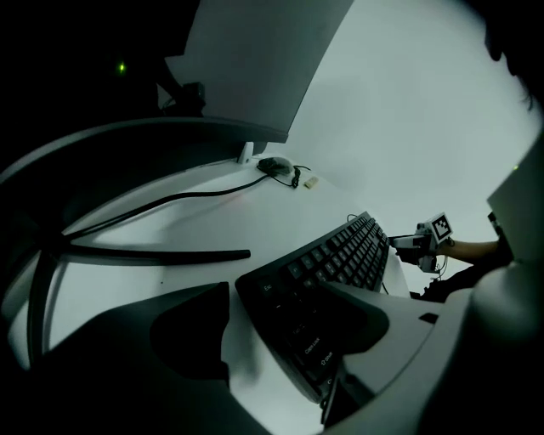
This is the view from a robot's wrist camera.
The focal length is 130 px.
(1) Locate the keyboard with one point.
Solution: (339, 264)
